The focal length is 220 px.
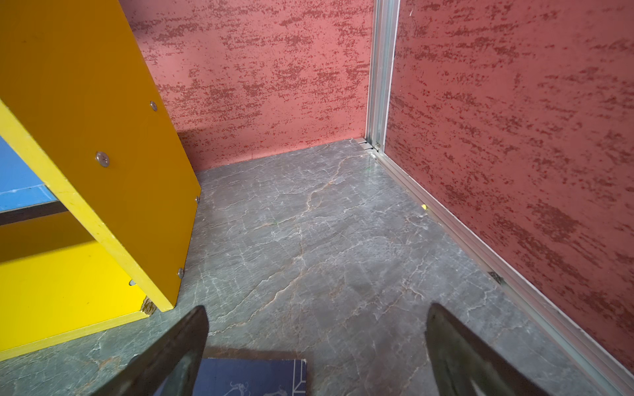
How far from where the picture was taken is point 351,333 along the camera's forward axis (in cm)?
19.0

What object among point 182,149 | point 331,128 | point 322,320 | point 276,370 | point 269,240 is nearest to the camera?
point 276,370

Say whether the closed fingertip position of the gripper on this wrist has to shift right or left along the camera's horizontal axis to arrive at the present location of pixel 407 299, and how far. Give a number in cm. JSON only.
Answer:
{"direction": "right", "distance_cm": 9.0}

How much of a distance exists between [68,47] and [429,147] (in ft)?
1.41

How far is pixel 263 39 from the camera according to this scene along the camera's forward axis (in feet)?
1.21

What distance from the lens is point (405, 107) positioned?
1.358 feet

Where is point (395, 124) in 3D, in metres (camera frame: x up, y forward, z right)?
(0.132, 0.461, 0.171)

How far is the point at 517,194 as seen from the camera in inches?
9.91

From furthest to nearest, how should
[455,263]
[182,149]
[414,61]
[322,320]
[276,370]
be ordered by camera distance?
[414,61] → [182,149] → [455,263] → [322,320] → [276,370]

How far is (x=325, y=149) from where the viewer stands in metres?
0.45

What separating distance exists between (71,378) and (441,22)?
53.4cm

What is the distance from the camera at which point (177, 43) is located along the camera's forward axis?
0.34m

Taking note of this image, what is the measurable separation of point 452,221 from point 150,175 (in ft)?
1.31

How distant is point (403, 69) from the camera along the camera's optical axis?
0.40m

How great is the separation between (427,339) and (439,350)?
0.034 feet

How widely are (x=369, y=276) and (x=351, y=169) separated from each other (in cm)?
19.8

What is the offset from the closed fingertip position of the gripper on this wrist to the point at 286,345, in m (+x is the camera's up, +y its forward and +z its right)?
(-0.070, 0.092, -0.021)

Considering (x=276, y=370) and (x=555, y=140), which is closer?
(x=276, y=370)

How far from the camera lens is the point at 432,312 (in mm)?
87

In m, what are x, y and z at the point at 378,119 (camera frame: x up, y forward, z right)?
(0.150, 0.491, 0.145)

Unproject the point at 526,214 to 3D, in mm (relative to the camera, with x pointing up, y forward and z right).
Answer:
(-23, 246, 237)

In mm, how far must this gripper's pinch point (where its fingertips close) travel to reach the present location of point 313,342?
115

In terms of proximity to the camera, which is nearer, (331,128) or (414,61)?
(414,61)

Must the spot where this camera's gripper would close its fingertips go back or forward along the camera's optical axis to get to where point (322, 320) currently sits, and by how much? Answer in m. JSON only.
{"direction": "forward", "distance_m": 0.106}

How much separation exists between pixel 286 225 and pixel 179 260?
4.99 inches

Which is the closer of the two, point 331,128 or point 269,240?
point 269,240

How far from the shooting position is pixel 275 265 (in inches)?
9.77
